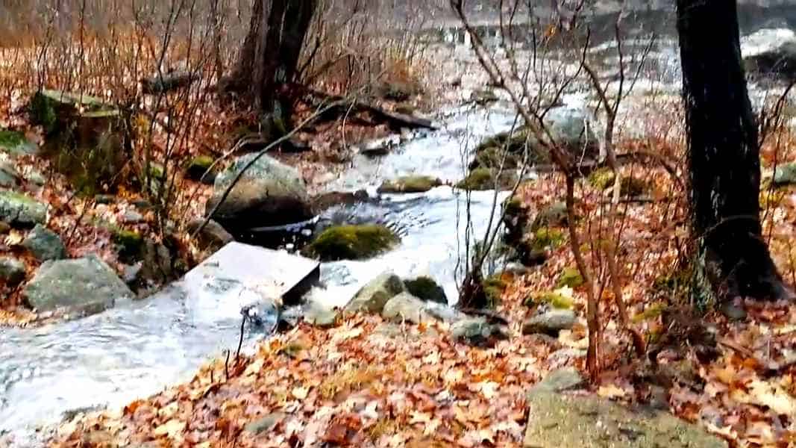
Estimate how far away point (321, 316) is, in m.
7.406
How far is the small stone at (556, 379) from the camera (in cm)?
483.2
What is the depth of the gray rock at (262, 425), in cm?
466.4
